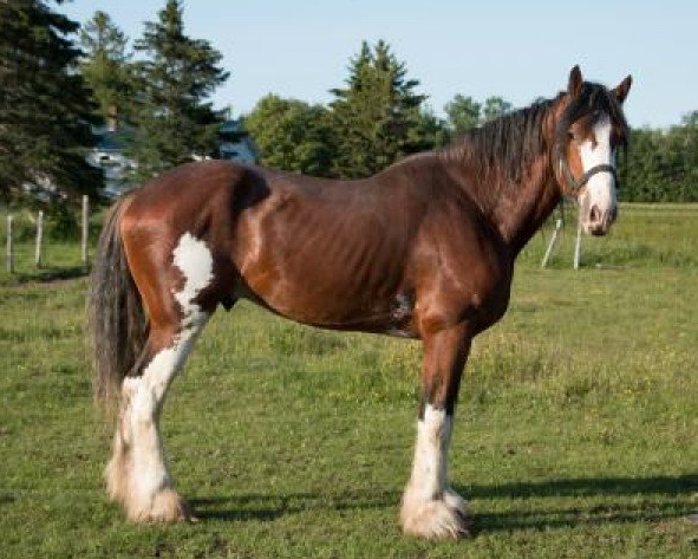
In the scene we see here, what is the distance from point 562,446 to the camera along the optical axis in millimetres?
6530

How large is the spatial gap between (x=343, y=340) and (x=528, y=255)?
12696mm

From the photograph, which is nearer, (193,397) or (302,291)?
(302,291)

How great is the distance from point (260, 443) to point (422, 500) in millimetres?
2096

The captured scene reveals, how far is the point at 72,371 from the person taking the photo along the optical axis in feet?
28.1

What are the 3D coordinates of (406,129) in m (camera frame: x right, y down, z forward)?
(2.76, -7.16, 39.89)

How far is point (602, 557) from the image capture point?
440 cm

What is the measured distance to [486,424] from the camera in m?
7.11

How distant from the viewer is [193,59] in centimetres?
3129

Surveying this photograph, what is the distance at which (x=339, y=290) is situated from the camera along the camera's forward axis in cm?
461

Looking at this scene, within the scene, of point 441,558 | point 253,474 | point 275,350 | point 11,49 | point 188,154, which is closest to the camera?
point 441,558

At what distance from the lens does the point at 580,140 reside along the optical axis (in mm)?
4316

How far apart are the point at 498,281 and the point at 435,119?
159ft

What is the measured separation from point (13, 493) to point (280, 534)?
5.80 ft

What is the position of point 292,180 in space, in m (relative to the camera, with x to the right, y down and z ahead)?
(-0.32, -0.57, 4.77)

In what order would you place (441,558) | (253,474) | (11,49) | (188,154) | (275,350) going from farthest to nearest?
(188,154) > (11,49) > (275,350) > (253,474) > (441,558)

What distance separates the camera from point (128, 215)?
4709 mm

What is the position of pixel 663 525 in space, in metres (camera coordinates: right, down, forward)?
(1.84, 1.44, 4.89)

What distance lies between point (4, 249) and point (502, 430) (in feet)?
58.4

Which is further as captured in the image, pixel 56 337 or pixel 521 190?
pixel 56 337

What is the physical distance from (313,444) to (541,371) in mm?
3125

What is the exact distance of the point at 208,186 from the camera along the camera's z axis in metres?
4.61

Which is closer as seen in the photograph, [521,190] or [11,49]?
[521,190]
